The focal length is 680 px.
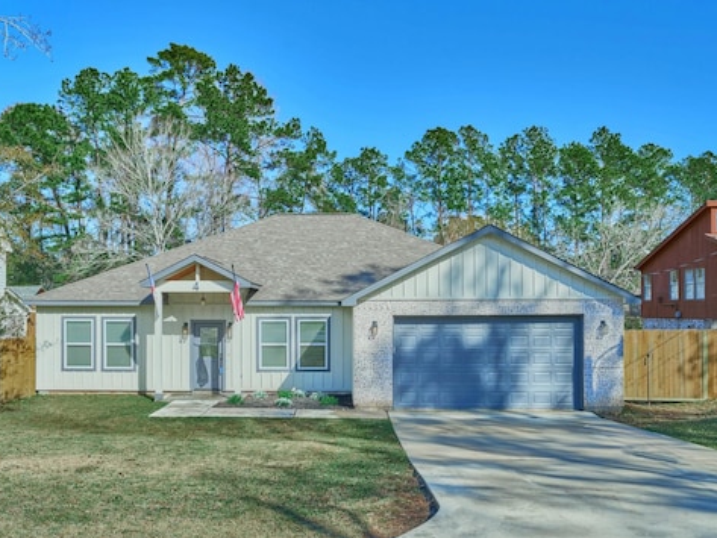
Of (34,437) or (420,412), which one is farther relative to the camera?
(420,412)

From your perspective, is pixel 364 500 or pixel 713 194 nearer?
pixel 364 500

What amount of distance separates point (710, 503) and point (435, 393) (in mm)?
8250

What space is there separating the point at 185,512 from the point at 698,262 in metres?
28.1

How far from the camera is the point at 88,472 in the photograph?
28.0ft

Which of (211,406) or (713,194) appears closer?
(211,406)

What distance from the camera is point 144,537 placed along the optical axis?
5934mm

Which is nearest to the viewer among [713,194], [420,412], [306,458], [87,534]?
[87,534]

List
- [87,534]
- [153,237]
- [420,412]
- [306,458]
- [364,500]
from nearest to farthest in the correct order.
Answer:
[87,534] → [364,500] → [306,458] → [420,412] → [153,237]

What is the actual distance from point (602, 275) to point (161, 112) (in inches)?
1016

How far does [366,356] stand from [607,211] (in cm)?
3126

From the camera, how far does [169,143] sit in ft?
114

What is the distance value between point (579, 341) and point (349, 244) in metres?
7.78

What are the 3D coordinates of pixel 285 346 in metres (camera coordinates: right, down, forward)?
(-1.89, 2.00, 17.32)

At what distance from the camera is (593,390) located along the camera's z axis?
15.1m

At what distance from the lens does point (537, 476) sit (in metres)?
8.68

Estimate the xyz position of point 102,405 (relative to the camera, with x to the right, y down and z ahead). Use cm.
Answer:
(-603, 321, 1550)

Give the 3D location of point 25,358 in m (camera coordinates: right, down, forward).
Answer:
(-8.79, 2.35, 17.26)

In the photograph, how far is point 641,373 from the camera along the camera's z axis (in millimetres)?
16179

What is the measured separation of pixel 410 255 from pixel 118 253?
18.3 metres

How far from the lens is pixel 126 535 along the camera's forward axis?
5966mm

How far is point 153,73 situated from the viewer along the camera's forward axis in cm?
3869

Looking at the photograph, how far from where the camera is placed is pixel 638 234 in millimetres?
39216
